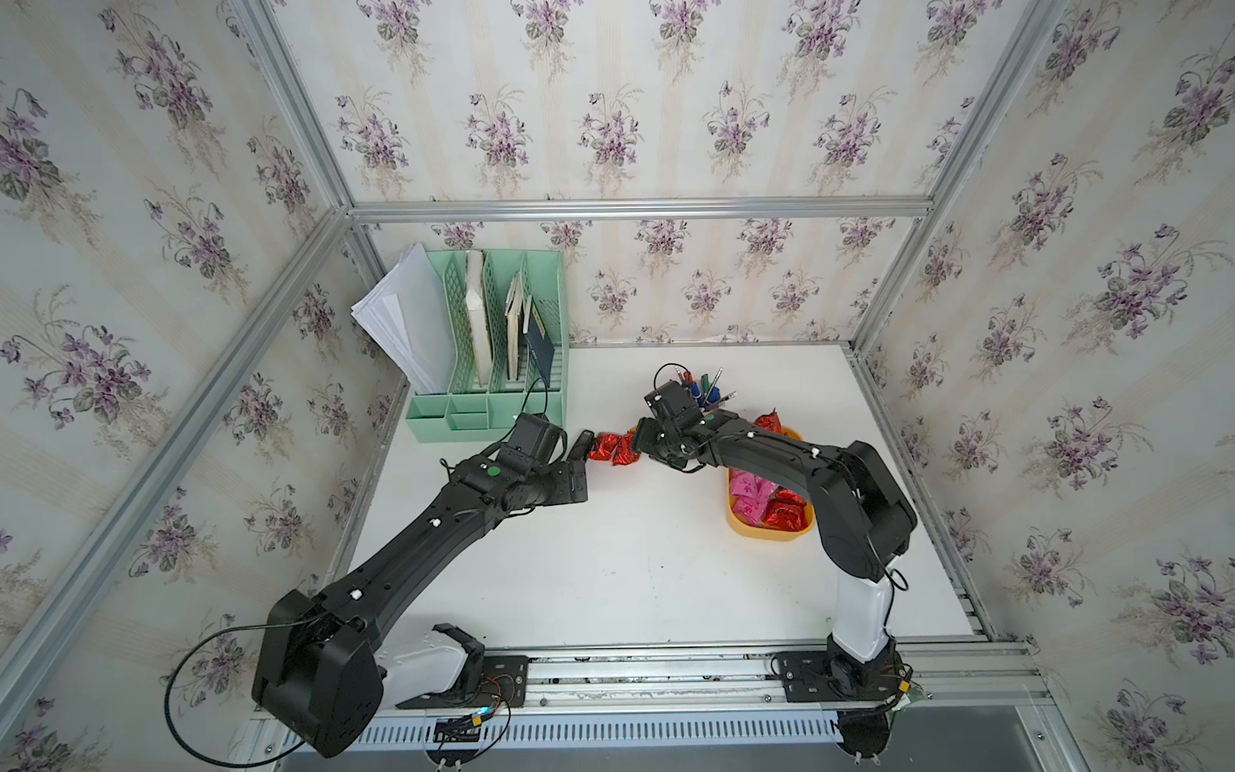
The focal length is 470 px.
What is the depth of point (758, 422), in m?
0.962
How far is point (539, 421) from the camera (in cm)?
63.0
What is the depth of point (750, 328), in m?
1.260
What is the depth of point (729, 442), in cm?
64.6
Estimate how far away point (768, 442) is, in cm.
61.2
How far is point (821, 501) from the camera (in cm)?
50.8
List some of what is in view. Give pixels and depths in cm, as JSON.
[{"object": "green desk file organizer", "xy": [506, 316], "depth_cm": 99.9}, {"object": "tan worn-edge book", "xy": [512, 311], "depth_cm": 100.4}, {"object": "dark blue book", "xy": [538, 338], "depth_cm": 112.7}]
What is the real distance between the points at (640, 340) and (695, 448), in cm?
62.0
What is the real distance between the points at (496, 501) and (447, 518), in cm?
5.8
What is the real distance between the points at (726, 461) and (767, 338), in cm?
69.9
